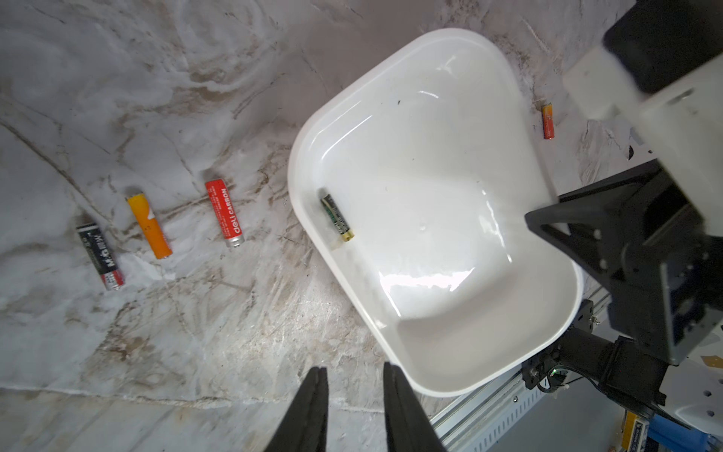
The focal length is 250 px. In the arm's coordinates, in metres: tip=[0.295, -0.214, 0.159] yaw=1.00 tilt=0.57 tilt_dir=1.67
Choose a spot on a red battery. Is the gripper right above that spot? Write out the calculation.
Red battery: pixel (224, 212)
Spot straight below the gripper: (282, 276)
Offset right in the picture ≈ -0.042 m
Offset up in the picture ≈ 0.055 m
Picture right, in the arm's axes = (cos(yaw), sin(yaw)) = (cos(1.00), sin(1.00)) = (0.540, 0.841)
Picture up, in the arm's axes = (-sin(yaw), cos(yaw)) = (-0.841, 0.540)
Move = offset right * picture right + offset up * picture up = -0.042 * (0.540, 0.841) + 0.055 * (-0.841, 0.540) = (-0.069, -0.006) m
New position = tip + move = (0.295, -0.214) + (-0.069, -0.006) = (0.226, -0.220) m
Distance to move = sqrt((-0.069)^2 + (-0.006)^2) = 0.069 m
Lined up (within 0.02 m)? 0.069 >= 0.02, so no
